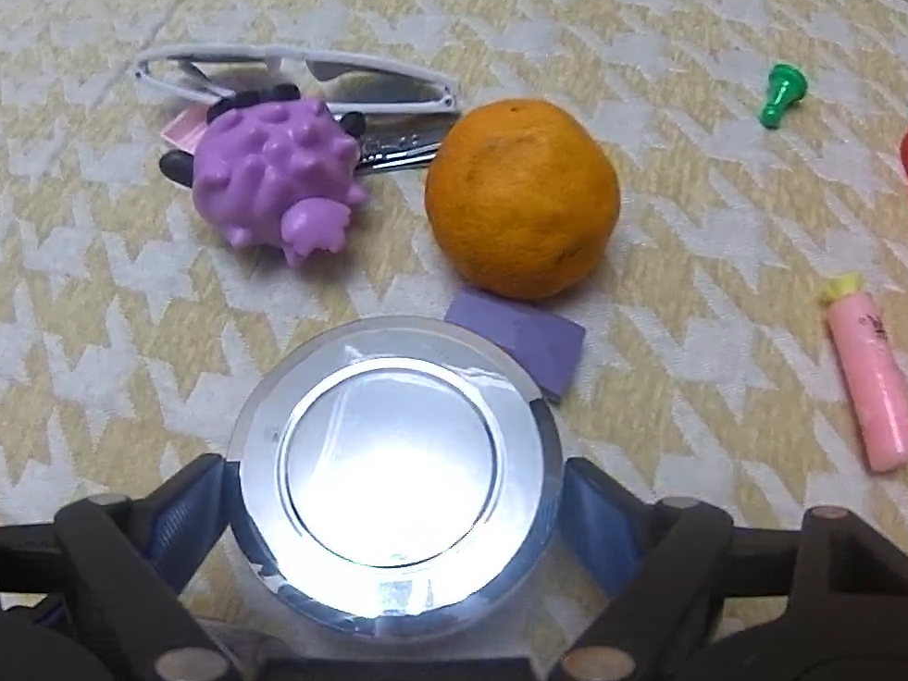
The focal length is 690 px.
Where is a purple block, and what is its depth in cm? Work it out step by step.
Location: (542, 341)
Endpoints: (469, 290), (575, 368)
Size in the image = sqrt((575 - 469)**2 + (368 - 290)**2) = 132 px
Physical size ~ 3.6 cm
Distance from the camera = focal length * physical size / size in the image = 690 * 3.6 / 132 = 18.8 cm
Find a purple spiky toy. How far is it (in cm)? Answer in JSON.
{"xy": [270, 175], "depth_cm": 18.9}
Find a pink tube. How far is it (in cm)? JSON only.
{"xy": [872, 376], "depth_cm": 16.3}
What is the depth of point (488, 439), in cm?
12.8
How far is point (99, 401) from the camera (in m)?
0.205
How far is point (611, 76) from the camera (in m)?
0.248
